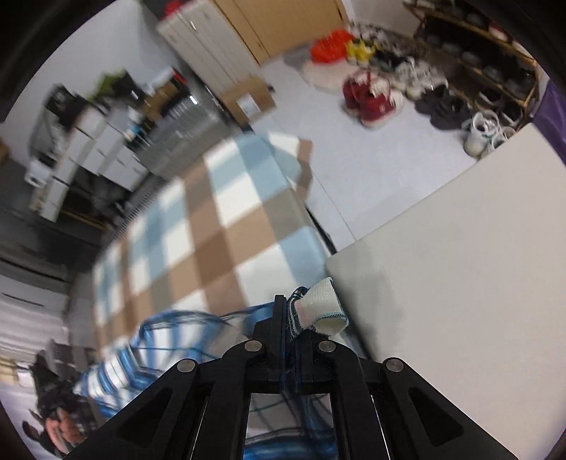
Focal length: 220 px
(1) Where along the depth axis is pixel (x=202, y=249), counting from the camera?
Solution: roughly 29.0 cm
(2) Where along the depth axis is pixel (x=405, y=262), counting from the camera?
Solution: roughly 14.4 cm
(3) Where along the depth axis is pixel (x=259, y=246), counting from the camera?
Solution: roughly 25.4 cm
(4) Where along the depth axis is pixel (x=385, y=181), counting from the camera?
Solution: roughly 66.0 cm
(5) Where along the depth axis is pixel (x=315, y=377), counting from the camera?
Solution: roughly 6.8 cm
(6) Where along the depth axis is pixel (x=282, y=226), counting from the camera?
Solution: roughly 25.1 cm
